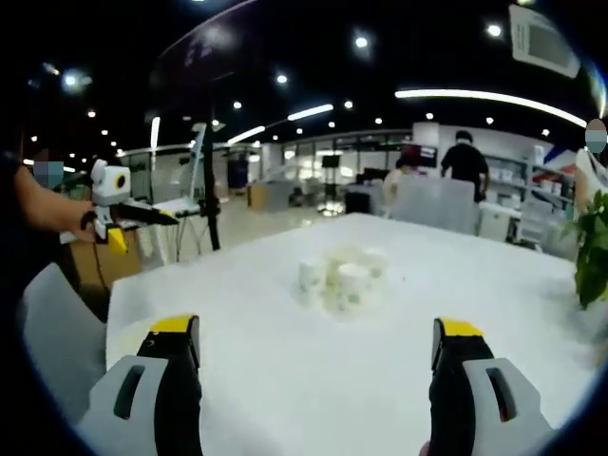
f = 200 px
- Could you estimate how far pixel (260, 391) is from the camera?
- ~17.0 cm
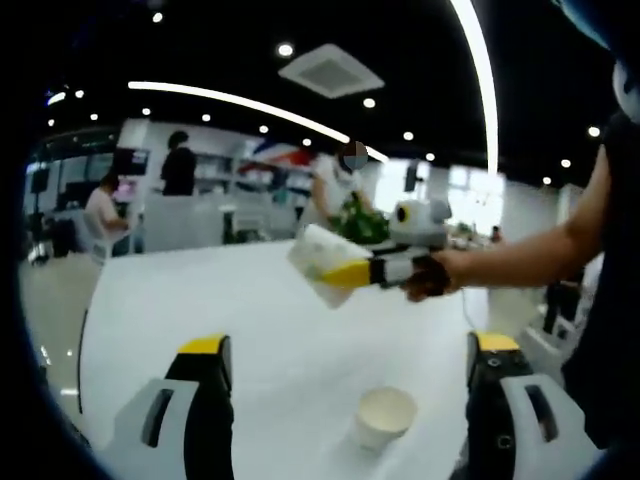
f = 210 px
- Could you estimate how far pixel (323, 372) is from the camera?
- ~35.6 cm
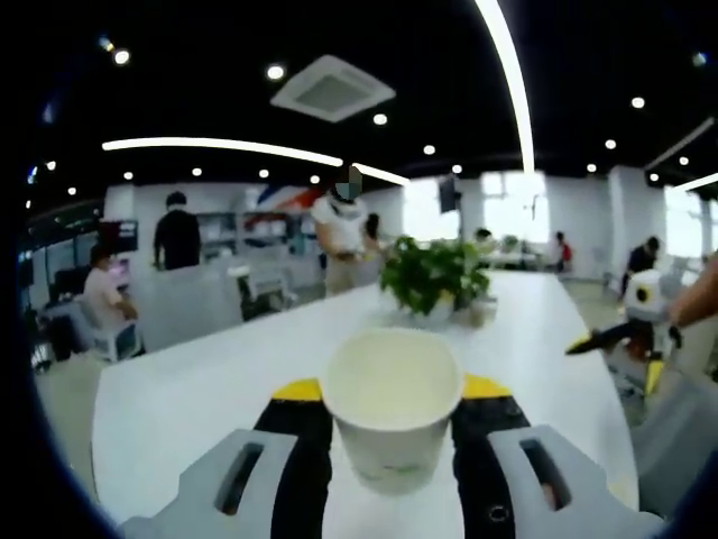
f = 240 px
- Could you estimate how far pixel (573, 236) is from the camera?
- ~401.2 cm
